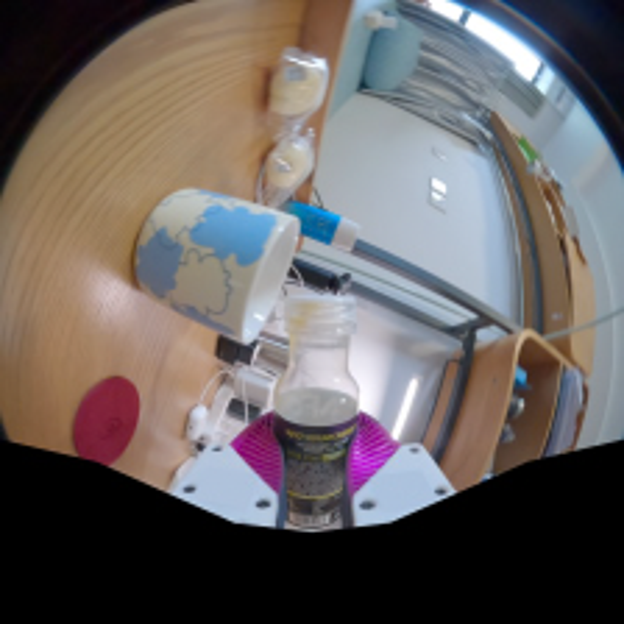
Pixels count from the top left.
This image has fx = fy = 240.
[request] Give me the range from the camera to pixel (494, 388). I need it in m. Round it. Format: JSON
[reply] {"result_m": 0.37}
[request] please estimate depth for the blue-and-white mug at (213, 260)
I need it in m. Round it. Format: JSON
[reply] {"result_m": 0.10}
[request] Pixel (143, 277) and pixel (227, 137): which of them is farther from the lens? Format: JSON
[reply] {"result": "pixel (227, 137)"}
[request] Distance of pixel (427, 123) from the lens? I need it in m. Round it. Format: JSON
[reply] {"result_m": 0.93}
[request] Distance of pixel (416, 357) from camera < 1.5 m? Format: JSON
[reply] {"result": true}
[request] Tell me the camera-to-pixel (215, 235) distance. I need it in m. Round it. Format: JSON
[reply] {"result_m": 0.11}
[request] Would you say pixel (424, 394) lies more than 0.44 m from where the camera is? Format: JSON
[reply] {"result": true}
